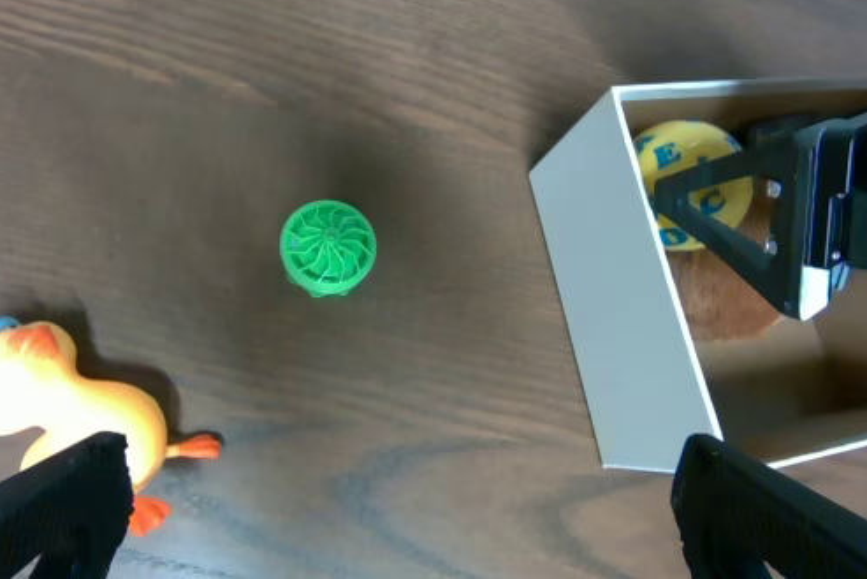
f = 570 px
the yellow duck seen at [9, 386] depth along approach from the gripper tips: 12.2 cm.
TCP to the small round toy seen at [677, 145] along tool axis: 21.8 cm.
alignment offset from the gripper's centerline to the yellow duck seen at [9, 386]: 16.4 cm to the left; 8.1 cm down.
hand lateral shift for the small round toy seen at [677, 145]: 14.5 cm to the right.
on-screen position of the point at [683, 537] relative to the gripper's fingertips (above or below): Below.
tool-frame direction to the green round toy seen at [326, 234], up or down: Down.
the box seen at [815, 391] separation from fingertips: 39.2 cm.
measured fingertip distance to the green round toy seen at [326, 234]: 21.7 cm.
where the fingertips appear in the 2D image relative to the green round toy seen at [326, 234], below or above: Below.
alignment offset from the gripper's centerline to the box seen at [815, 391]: 27.5 cm to the right; 16.6 cm down.
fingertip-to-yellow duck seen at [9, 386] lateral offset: 16.4 cm to the left.
